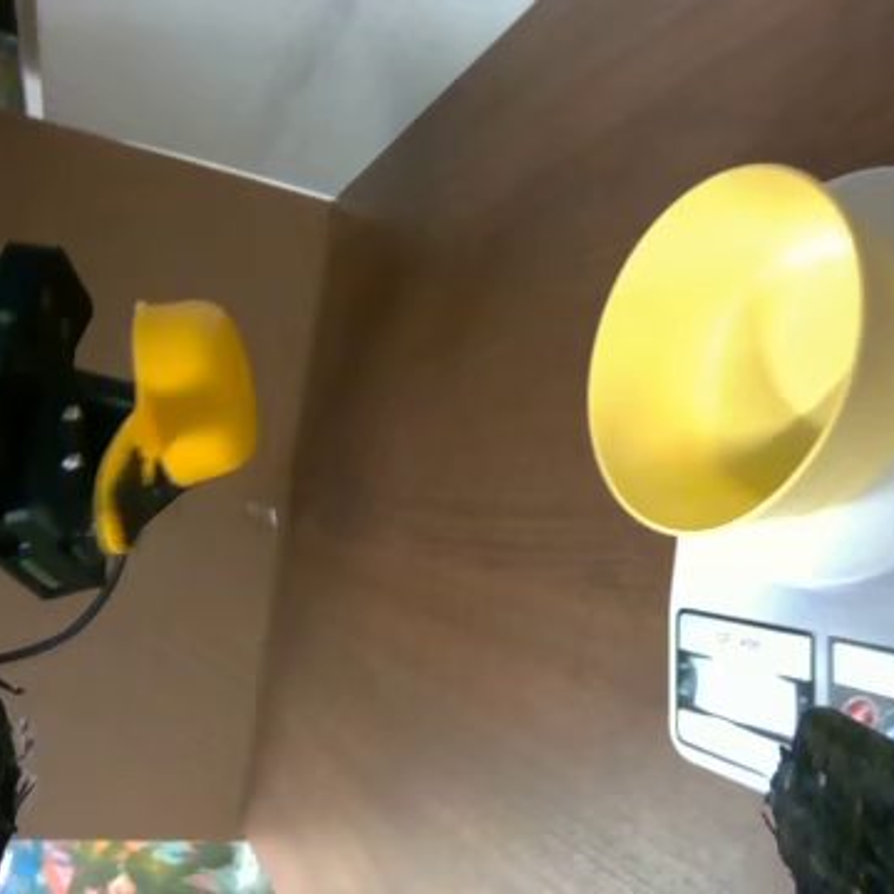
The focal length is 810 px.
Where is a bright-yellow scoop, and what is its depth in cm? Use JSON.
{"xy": [185, 430], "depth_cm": 27.4}
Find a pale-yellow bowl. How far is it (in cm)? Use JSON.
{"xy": [766, 334], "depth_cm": 29.2}
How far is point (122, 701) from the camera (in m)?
0.942
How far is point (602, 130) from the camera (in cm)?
49.4
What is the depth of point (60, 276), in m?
0.343
